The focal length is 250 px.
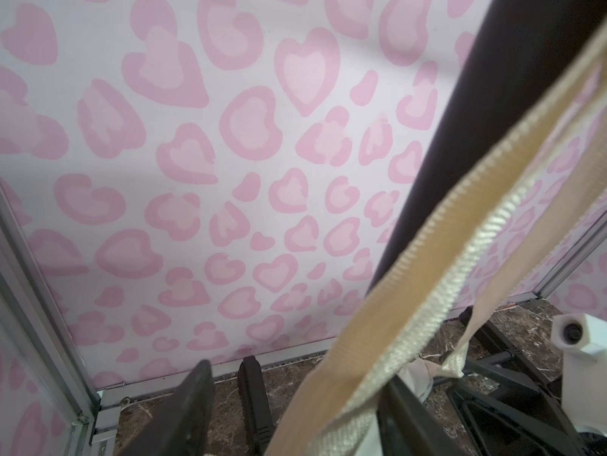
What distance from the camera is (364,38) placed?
271 millimetres

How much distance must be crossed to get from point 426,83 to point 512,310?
0.72 m

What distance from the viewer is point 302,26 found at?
0.800ft

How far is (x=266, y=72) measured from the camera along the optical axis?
0.25 meters

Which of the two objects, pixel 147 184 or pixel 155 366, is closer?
pixel 147 184

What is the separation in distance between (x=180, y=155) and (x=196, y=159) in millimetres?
16

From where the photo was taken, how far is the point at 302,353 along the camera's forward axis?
0.52 m

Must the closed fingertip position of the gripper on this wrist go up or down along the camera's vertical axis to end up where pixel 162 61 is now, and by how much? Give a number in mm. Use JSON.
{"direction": "up", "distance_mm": 186}

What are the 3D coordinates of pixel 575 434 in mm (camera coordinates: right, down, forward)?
(217, 154, 214)

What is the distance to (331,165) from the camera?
1.104 feet

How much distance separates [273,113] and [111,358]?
408mm

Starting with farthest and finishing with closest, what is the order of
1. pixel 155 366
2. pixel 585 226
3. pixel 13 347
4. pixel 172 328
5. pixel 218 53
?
pixel 585 226
pixel 155 366
pixel 172 328
pixel 13 347
pixel 218 53

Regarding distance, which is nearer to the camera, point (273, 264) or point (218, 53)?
point (218, 53)

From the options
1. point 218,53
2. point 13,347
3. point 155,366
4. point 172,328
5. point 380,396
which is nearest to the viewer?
point 380,396

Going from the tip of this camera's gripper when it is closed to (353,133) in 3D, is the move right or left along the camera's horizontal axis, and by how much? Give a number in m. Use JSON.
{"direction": "right", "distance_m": 0.066}

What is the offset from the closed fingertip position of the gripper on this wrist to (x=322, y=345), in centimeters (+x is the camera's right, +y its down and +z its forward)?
(4.2, 18.1, 44.5)

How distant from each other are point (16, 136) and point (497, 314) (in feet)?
3.18

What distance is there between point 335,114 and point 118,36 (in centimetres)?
21.4

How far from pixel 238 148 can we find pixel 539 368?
2.583ft

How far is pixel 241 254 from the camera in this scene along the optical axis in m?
0.36

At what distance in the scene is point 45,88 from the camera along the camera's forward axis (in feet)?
0.64

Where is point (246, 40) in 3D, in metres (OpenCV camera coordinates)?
(-0.054, -0.162, 0.233)

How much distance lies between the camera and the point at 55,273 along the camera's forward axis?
10.88 inches

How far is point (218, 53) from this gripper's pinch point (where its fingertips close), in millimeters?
252

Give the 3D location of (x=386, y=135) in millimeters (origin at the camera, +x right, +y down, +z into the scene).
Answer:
(110, -115, 345)

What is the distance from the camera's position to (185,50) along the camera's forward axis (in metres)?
0.22

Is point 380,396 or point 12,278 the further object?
point 12,278
